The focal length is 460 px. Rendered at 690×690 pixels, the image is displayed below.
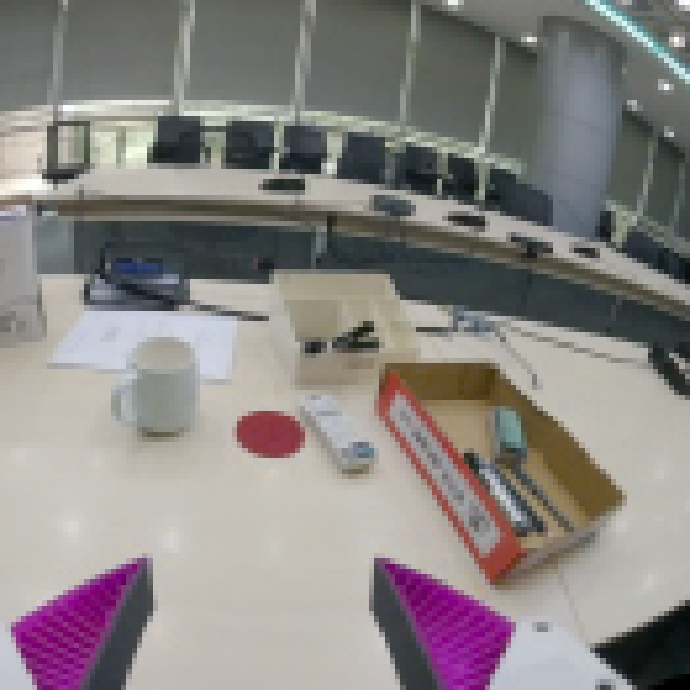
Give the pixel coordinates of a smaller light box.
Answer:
[339, 323]

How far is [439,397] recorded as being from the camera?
733 mm

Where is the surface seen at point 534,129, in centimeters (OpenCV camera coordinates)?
(211.3, -232.5, 421.6)

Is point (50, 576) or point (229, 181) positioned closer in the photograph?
point (50, 576)

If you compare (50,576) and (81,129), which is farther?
(81,129)

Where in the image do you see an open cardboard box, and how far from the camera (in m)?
[508,466], 0.615 m

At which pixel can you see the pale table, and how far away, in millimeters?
(44, 518), 379 millimeters

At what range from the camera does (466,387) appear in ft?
2.460

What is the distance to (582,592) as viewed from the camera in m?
0.442

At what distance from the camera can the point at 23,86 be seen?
3540 mm

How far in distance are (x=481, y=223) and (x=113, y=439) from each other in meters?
2.141

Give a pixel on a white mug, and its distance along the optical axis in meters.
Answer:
(165, 387), 0.497 meters

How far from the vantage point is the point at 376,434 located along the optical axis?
2.086 feet

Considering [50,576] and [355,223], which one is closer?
[50,576]

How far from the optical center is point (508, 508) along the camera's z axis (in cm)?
52.3

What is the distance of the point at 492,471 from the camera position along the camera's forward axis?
0.573 meters

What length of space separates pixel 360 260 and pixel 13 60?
4591 mm

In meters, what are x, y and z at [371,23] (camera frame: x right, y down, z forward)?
(0.522, -3.981, 4.630)

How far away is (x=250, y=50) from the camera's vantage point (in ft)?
14.429

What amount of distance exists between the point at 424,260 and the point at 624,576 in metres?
2.484

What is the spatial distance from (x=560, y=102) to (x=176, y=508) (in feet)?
16.222
